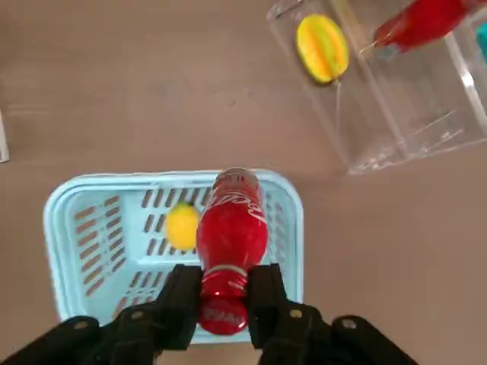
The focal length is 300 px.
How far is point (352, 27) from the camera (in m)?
0.50
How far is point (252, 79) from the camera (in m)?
0.51
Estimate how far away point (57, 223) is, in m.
0.36
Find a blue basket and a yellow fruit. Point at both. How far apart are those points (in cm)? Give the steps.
Blue basket: pixel (112, 258), depth ≈ 49.0 cm
Yellow fruit: pixel (322, 45), depth ≈ 44.3 cm
Offset across the image ≈ 47.6 cm
Depth offset = 49.0 - 44.3 = 4.7 cm
Straight-line distance = √(offset across the image² + depth offset²) = √(47.6² + 4.7²) = 47.8 cm
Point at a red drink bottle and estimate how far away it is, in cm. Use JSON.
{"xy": [225, 311], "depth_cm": 11.9}
